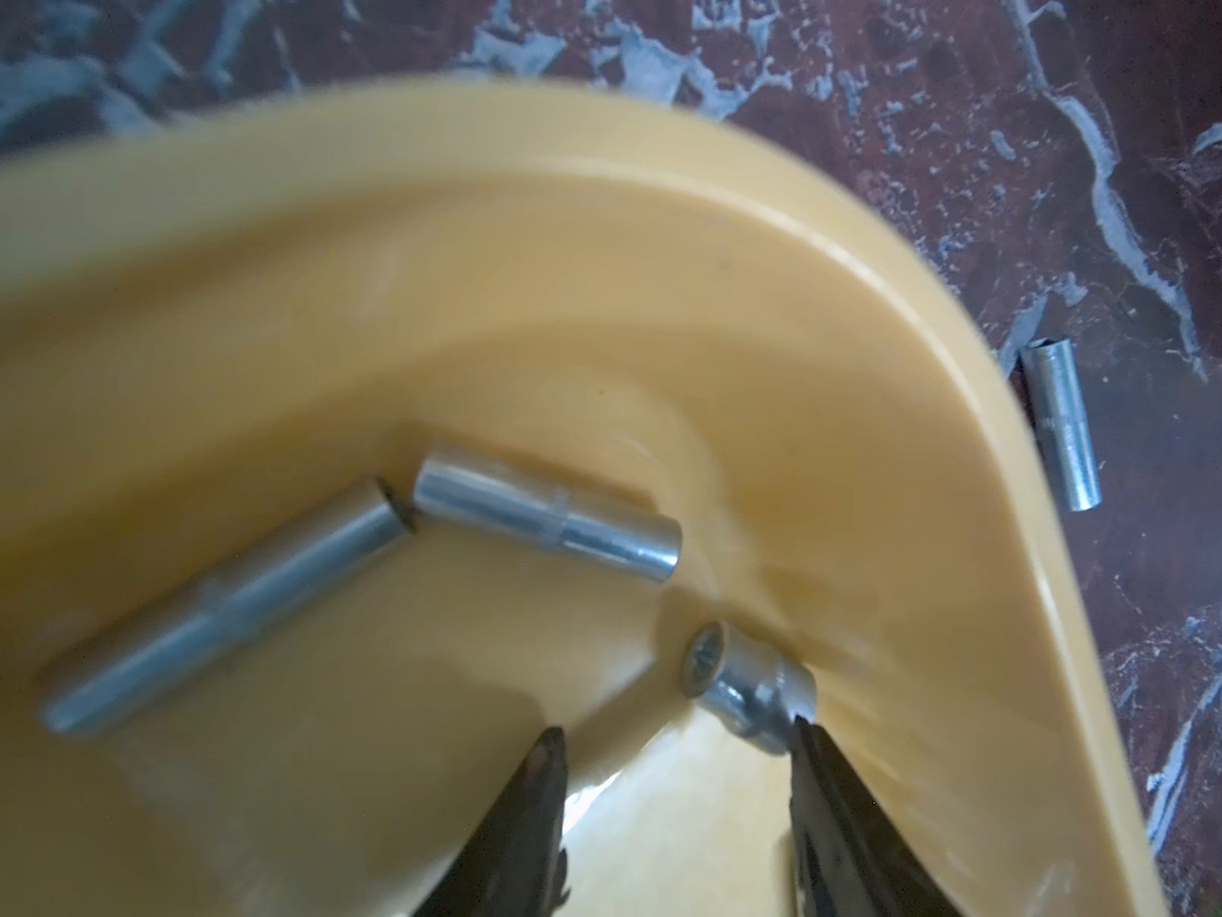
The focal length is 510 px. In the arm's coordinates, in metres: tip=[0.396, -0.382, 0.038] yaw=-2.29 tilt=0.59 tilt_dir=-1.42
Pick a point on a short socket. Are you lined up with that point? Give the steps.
Short socket: at (757, 685)
Where the gripper would land: (657, 714)
Offset right in the picture ≈ 0.014 m
Offset up in the picture ≈ 0.010 m
Picture right, in the arm's axes = (cos(yaw), sin(yaw)) = (cos(-2.29), sin(-2.29)) = (-0.659, -0.752)
Picture up, in the arm's axes = (-sin(yaw), cos(yaw)) = (0.752, -0.659)
Move = offset right × picture right + offset up × picture up = 0.014 × (-0.659, -0.752) + 0.010 × (0.752, -0.659) = (-0.002, -0.017) m
New position = tip + move = (0.396, -0.382) + (-0.002, -0.017) = (0.394, -0.399) m
Length of the move = √((-0.002)² + (-0.017)²) = 0.017 m
Lined up (within 0.02 m)? 0.017 < 0.02, so yes
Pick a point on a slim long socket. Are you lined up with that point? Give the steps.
Slim long socket: at (218, 605)
Where the gripper would land: (657, 714)
Offset right in the picture ≈ -0.068 m
Offset up in the picture ≈ 0.032 m
Picture right, in the arm's axes = (cos(yaw), sin(yaw)) = (cos(-2.29), sin(-2.29)) = (-0.659, -0.752)
Picture up, in the arm's axes = (-sin(yaw), cos(yaw)) = (0.752, -0.659)
Move = offset right × picture right + offset up × picture up = -0.068 × (-0.659, -0.752) + 0.032 × (0.752, -0.659) = (0.069, 0.030) m
New position = tip + move = (0.396, -0.382) + (0.069, 0.030) = (0.465, -0.352) m
Length of the move = √(0.069² + 0.030²) = 0.075 m
Lined up (within 0.02 m)? 0.075 ≥ 0.02, so no
